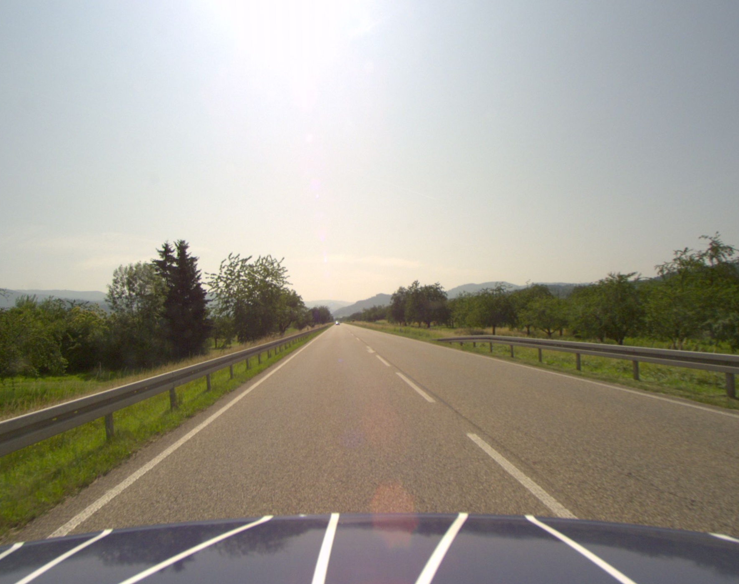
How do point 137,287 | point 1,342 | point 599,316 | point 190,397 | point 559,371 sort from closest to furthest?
point 190,397 → point 559,371 → point 1,342 → point 599,316 → point 137,287

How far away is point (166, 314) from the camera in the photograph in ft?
141

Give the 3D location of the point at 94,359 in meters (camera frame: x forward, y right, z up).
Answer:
(34.35, -27.13, -6.57)

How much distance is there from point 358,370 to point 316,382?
8.72 feet

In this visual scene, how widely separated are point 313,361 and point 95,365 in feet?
103

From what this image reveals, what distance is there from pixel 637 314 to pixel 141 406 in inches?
1279

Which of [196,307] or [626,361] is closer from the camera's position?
[626,361]

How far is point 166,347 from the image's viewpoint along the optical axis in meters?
38.6

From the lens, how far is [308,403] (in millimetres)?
7627

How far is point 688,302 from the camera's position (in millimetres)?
25584

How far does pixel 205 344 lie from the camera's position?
47.6 meters

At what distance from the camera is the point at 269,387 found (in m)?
9.65

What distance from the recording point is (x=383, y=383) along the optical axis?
9966mm

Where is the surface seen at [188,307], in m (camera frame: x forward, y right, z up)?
(44.43, -22.41, -1.92)

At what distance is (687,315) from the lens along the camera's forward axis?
25.0 meters

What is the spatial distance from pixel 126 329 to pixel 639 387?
4391cm

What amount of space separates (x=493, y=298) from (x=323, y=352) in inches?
1645

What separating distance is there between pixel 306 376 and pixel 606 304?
28632mm

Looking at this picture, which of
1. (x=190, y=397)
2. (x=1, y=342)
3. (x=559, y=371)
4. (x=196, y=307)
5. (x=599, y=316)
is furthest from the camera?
(x=196, y=307)

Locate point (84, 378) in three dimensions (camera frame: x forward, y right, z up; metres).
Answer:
(29.71, -24.53, -7.34)

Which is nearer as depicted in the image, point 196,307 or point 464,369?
point 464,369

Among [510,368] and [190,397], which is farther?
[510,368]

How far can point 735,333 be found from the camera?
2121cm
